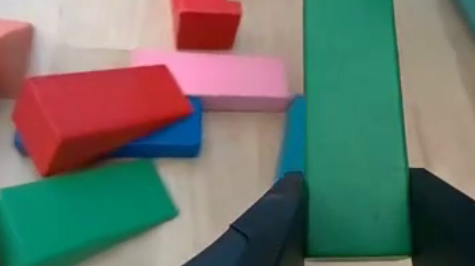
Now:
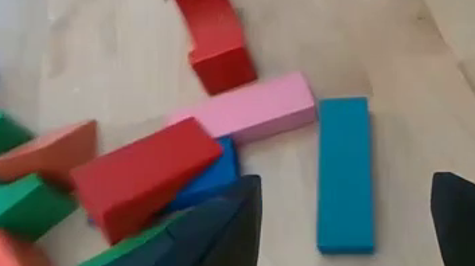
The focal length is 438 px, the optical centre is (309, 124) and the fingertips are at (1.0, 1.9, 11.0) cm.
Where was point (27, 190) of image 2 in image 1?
out of view
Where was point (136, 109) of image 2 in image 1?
[87, 32]
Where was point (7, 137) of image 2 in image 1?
out of view
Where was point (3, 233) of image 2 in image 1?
out of view
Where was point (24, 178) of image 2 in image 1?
out of view
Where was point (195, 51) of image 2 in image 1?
out of view
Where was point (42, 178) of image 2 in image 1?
out of view
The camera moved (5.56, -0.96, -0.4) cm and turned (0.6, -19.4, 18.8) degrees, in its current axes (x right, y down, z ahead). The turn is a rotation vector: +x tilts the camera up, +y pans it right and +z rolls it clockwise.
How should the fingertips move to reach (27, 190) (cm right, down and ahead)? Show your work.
In image 1: out of view, so can't triangulate
Depth: about 19.3 cm
Right of the camera: about -12.6 cm
Down from the camera: about 2.9 cm
From the fingertips = (right, down, depth) - fingertips = (-12.6, 2.9, 19.3) - (1.0, 1.9, 11.0) = (-13.6, 1.0, 8.3) cm
Between the fingers? no
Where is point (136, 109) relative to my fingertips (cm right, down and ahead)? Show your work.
In image 1: (87, 32)
Lens distortion: small
Without the rotation = (87, 32) rotated by (-0.6, 19.4, -18.8) degrees = (235, 92)
Shift in x = 235 - 136 = 99 px
Pixels from centre = 235 - 309 = -74 px
Depth = (focal length * move right - pixels from centre * move ahead) / shift = (438 * 5.56 - (-74) * (-0.4)) / 99 = (2435.28 - 29.6) / 99 = 2405.68 / 99 = 24.3 cm
Right of the camera = (x - centre x) * depth / focal length = (136 - 309) * 24.3 / 438 = -9.6 cm
Down from the camera = (y - centre y) * depth / focal length = (109 - 124) * 24.3 / 438 = -0.8 cm
From the fingertips = (right, down, depth) - fingertips = (-9.6, -0.8, 24.3) - (1.0, 1.9, 11.0) = (-10.6, -2.7, 13.3) cm
Between the fingers? no
